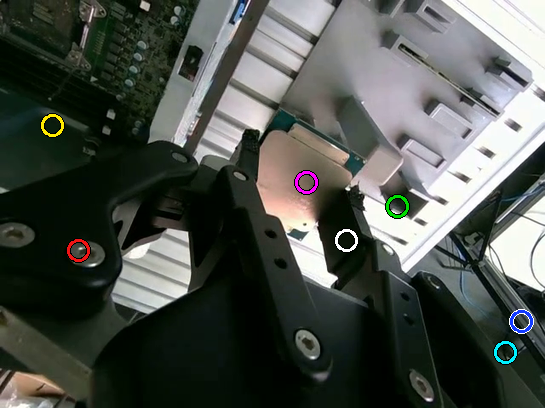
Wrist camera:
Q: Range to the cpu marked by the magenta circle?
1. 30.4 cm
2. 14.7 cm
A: 2
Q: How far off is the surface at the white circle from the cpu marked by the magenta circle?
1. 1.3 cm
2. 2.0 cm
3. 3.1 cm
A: 3
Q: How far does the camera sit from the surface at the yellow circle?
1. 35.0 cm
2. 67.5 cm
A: 1
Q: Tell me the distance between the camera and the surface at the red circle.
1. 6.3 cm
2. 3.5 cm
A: 1
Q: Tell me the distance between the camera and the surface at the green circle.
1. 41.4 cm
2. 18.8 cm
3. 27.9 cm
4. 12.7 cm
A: 1
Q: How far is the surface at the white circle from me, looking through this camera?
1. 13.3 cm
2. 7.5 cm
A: 1
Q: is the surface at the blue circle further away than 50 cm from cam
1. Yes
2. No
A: 1
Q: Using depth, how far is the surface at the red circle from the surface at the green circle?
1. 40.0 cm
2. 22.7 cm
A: 1
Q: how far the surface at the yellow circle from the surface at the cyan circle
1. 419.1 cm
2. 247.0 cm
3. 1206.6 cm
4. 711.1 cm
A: 2
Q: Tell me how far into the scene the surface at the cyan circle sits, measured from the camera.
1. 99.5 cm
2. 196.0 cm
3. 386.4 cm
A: 2
